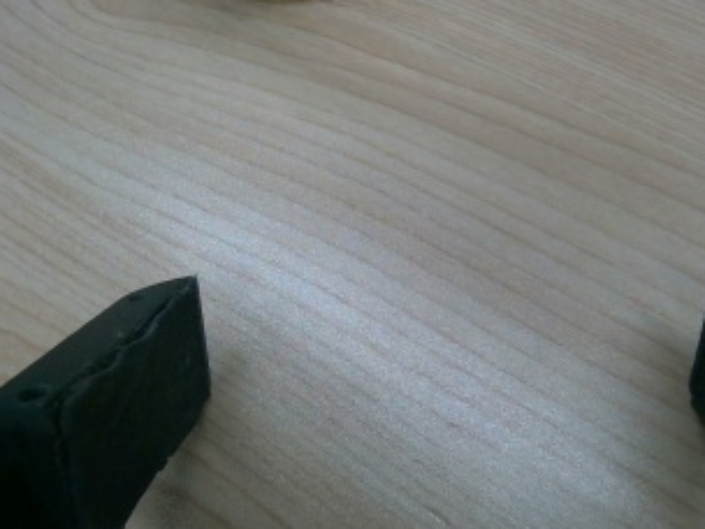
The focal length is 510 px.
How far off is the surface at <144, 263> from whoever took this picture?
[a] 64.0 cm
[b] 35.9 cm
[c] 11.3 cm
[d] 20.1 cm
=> [c] 11.3 cm
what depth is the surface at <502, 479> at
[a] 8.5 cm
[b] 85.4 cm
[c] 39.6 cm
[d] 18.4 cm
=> [a] 8.5 cm
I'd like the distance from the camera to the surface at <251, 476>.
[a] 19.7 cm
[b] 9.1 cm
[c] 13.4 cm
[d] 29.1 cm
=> [b] 9.1 cm
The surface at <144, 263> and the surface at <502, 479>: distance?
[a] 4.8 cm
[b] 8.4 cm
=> [b] 8.4 cm
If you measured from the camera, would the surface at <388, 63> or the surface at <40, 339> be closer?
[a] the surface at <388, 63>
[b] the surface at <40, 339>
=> [b] the surface at <40, 339>
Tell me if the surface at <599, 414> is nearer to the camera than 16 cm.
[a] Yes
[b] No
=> [a] Yes
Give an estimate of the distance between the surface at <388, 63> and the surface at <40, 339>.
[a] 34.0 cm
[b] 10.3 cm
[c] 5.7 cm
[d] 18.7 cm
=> [b] 10.3 cm
